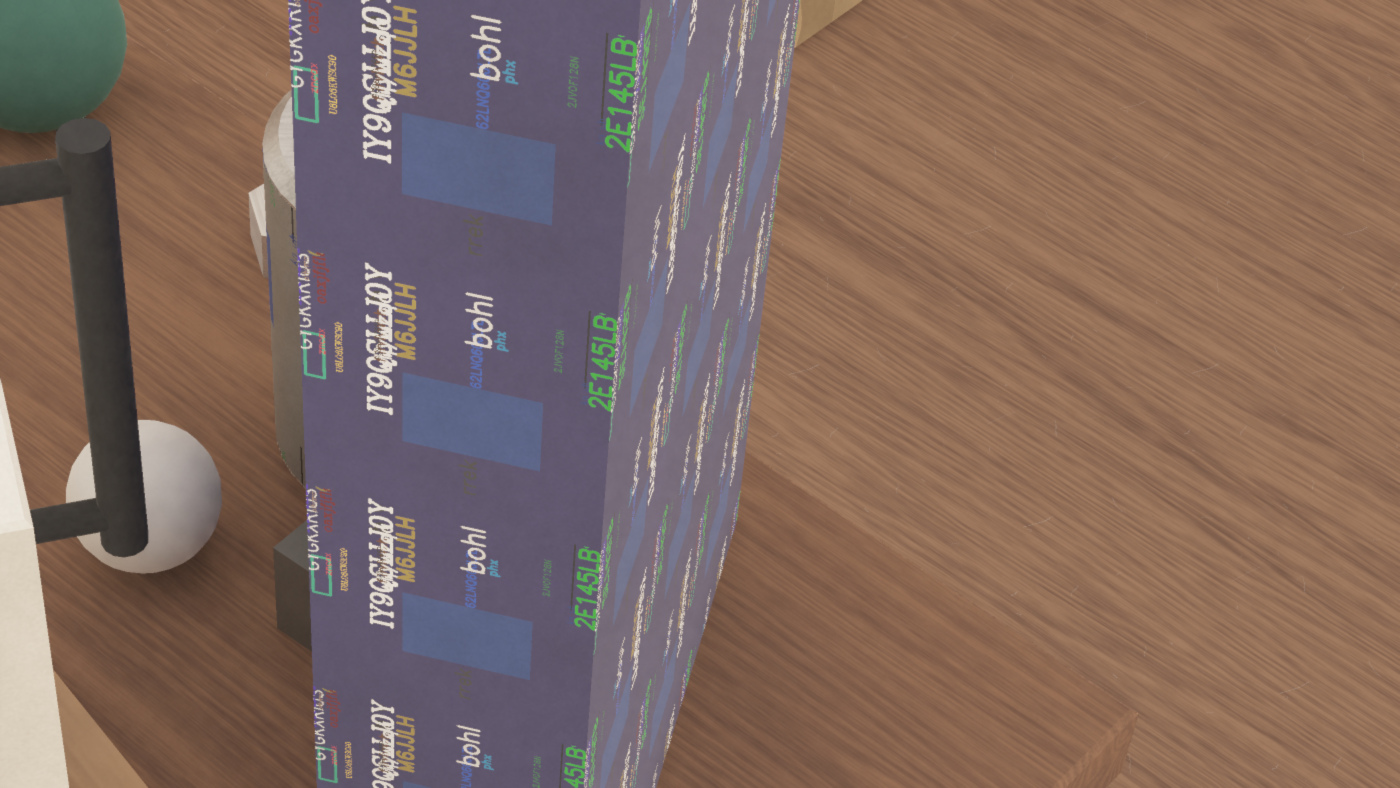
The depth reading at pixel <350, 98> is 465 mm.
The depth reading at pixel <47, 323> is 826 mm.
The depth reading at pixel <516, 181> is 469 mm.
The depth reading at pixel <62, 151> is 582 mm.
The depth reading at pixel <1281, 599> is 1905 mm.
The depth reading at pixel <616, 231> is 472 mm.
